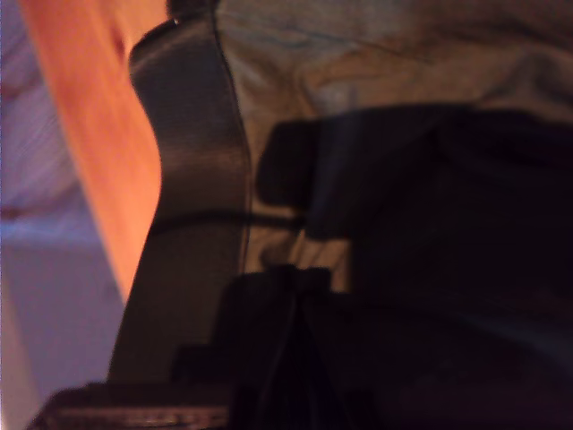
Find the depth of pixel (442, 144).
approx. 0.124 m

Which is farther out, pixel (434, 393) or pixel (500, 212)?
pixel (500, 212)

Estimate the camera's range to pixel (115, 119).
approx. 0.172 m

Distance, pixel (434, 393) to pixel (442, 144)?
approx. 0.086 m

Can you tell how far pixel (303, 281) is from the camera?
approx. 0.129 m

